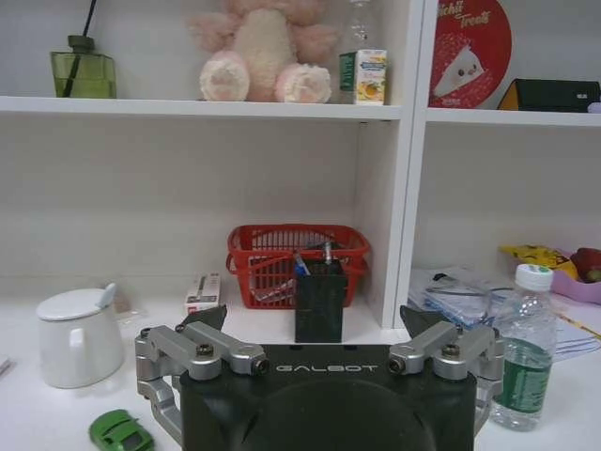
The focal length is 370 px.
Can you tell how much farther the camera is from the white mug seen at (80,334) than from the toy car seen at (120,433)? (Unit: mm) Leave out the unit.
68
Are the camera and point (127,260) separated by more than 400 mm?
yes
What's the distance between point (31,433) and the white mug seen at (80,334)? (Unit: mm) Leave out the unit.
101
